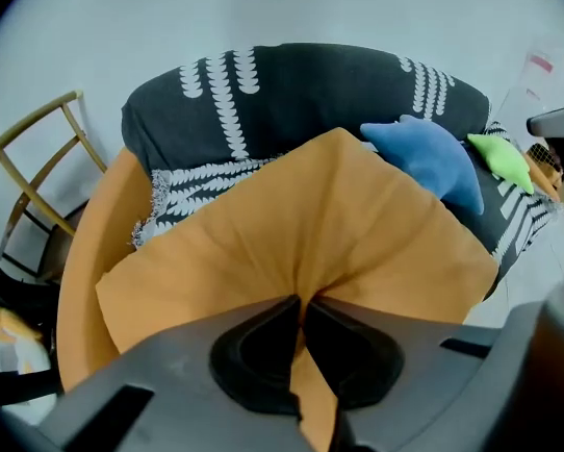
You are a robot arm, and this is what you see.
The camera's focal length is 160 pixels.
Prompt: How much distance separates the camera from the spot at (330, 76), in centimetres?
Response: 27 cm.

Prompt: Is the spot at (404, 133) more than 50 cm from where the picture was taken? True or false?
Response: False.

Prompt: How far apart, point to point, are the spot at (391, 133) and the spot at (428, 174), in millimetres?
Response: 118 mm.

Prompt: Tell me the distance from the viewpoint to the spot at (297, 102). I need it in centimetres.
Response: 31 cm.

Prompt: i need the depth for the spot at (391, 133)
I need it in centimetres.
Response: 26 cm.

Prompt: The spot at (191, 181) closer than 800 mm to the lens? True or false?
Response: True.

